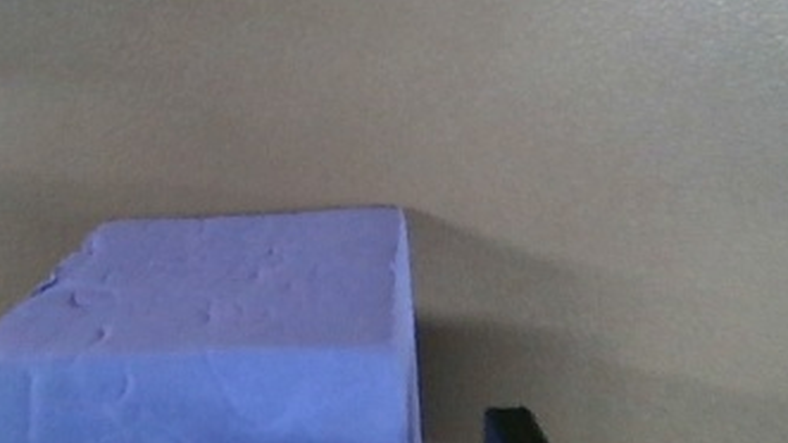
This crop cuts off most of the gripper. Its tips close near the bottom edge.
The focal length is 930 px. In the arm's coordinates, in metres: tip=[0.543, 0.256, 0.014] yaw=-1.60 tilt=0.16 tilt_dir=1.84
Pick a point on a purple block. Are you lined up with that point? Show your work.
Purple block: at (196, 410)
Going straight down, the gripper lands at: (228, 427)
Gap right in the picture ≈ 0.005 m (measured parallel to the ground, though from here the point appears left of the landing spot)
Gap up in the picture ≈ 0.026 m
Picture right, in the arm's axes = (cos(yaw), sin(yaw)) = (cos(-1.60), sin(-1.60)) = (-0.029, -1.000)
Picture up, in the arm's axes = (-sin(yaw), cos(yaw)) = (1.000, -0.029)
Move = gap right × picture right + gap up × picture up = 0.005 × (-0.029, -1.000) + 0.026 × (1.000, -0.029) = (0.026, -0.006) m
Goal = tip + move = (0.543, 0.256) + (0.026, -0.006) = (0.569, 0.250) m
Length of the move = √(0.026² + (-0.006)²) = 0.027 m
Lined up (within 0.02 m)? 0.027 ≥ 0.02, so no
